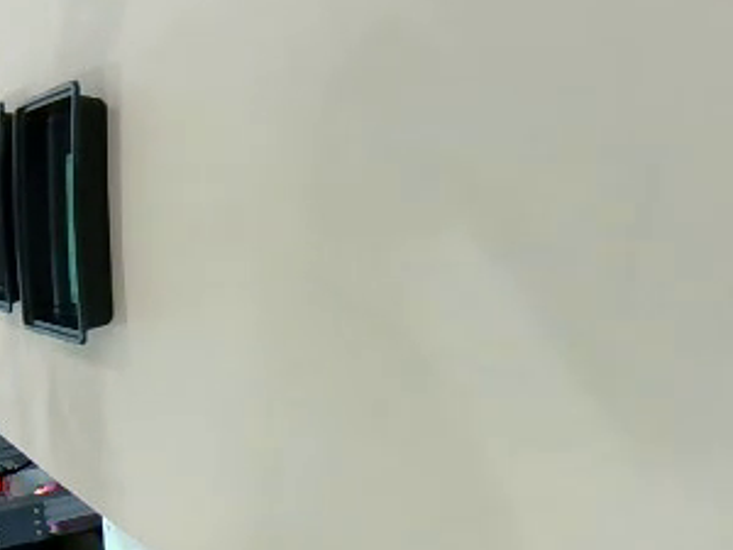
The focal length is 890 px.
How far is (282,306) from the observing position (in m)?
0.464

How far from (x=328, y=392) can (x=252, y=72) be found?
180 mm

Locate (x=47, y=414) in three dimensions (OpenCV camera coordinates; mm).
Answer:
(-301, 126, 774)

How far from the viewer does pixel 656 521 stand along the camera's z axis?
29.6 cm

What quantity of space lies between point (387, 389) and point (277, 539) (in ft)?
0.465

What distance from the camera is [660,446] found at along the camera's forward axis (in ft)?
0.961

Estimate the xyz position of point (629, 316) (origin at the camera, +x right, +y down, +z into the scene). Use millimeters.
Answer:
(94, 14, 302)

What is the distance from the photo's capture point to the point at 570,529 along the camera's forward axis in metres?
0.326

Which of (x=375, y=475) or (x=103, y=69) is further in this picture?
(x=103, y=69)

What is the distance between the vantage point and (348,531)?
437 millimetres

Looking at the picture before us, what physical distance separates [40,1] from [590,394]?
63.7 centimetres

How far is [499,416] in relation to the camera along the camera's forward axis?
35.2 cm

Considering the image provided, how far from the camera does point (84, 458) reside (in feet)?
2.327

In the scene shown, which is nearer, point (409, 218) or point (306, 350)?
point (409, 218)

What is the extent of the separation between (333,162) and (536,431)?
6.63 inches

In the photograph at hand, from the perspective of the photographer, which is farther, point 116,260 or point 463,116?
point 116,260

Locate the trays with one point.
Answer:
(52, 211)

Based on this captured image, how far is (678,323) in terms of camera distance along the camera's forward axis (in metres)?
0.287
